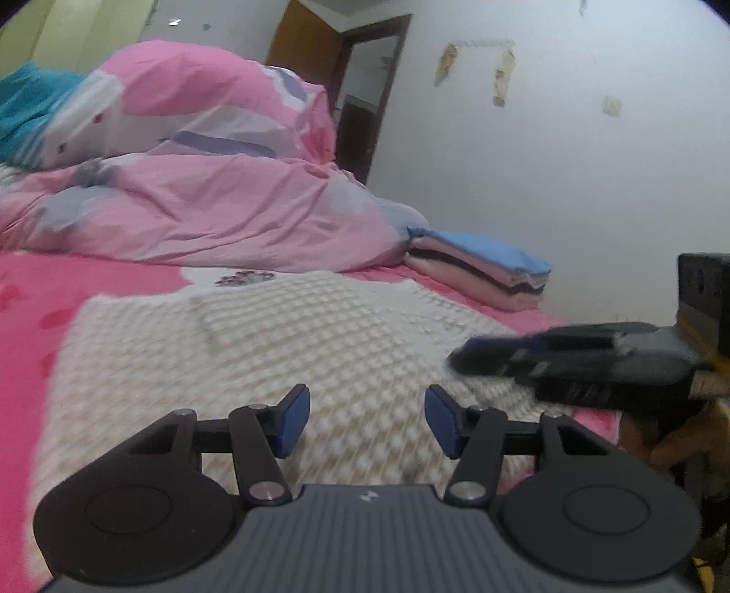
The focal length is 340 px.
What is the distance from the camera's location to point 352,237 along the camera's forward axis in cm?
67.4

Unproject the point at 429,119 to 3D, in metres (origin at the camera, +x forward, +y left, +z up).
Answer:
(1.773, -0.373, 1.153)

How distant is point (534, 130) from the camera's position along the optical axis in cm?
132.2

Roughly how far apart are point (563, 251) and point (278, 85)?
127.4cm

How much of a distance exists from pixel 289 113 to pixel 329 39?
7.445 ft

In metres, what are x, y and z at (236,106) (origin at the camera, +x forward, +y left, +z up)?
(0.594, 0.279, 0.442)

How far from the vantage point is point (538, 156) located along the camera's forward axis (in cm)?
133.2

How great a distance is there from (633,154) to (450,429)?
158.0 centimetres

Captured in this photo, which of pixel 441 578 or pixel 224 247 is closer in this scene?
pixel 441 578

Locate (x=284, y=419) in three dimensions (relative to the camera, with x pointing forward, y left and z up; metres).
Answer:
(0.106, 0.027, -0.035)

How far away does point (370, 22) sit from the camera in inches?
80.90

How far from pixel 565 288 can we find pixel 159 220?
4.807 ft

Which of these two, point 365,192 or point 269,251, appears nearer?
point 269,251

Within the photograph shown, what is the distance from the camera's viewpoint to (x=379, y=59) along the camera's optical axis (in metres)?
2.243

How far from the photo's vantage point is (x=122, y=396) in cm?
15.2

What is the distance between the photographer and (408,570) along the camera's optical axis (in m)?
0.041

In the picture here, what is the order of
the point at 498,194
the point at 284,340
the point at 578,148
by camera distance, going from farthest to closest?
the point at 498,194 > the point at 578,148 > the point at 284,340

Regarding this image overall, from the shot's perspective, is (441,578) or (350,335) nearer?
(441,578)

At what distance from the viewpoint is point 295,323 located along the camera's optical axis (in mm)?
259

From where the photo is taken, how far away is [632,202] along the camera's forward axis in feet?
3.391

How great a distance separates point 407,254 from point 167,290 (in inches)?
21.99

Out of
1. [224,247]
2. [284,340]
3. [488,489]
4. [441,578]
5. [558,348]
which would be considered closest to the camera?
[441,578]

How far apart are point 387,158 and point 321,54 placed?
1.188 meters
